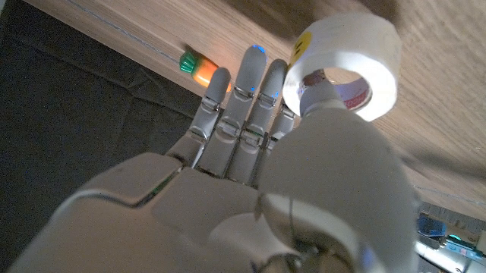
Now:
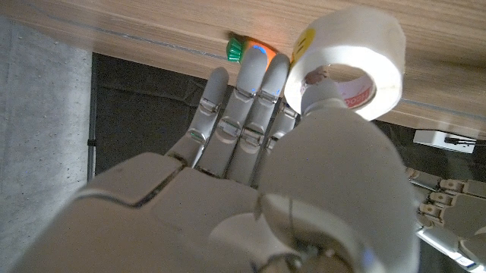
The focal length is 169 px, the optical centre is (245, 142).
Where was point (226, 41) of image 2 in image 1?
[182, 50]
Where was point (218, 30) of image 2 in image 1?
[175, 39]
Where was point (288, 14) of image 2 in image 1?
[236, 53]
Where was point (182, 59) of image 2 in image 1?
[134, 47]
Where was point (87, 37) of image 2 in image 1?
out of view
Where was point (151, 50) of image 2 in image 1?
[96, 24]
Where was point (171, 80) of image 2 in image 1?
[117, 62]
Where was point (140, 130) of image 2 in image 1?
[60, 106]
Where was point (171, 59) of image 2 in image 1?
[120, 42]
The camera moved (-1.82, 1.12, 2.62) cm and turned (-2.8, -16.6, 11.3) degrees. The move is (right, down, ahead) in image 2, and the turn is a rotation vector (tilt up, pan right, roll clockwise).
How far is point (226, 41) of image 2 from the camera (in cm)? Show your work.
Match in image 1: (182, 50)
Lens distortion: small, but non-square pixels can throw off triangulation
Depth ≈ 28.7 cm
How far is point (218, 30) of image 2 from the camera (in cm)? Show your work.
Match in image 1: (175, 39)
Lens distortion: small, but non-square pixels can throw off triangulation
Depth ≈ 25.8 cm
